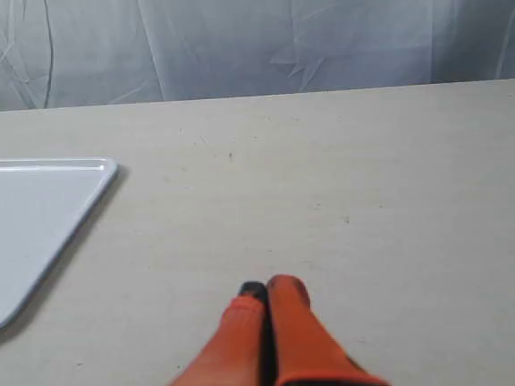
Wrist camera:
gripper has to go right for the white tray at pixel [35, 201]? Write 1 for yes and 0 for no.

0

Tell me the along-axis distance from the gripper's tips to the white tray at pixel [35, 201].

348 mm

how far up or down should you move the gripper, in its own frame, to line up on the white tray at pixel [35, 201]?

down: 98 mm

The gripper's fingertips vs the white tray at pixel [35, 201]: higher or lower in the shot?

lower

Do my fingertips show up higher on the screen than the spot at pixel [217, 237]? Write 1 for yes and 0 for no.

0

